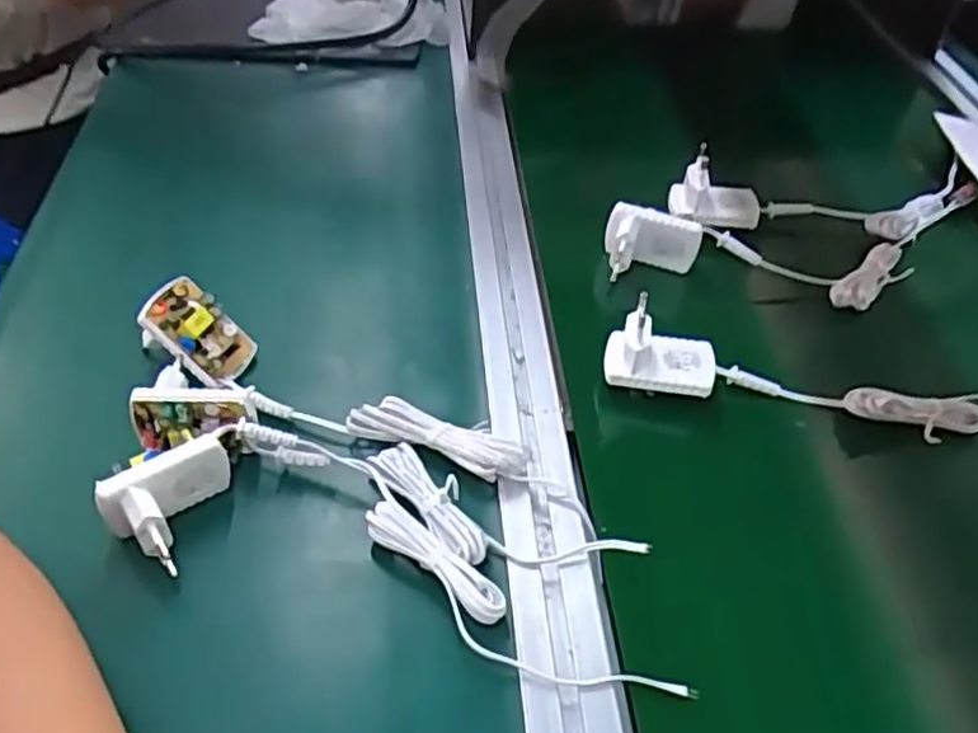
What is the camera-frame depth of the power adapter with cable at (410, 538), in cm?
37.3
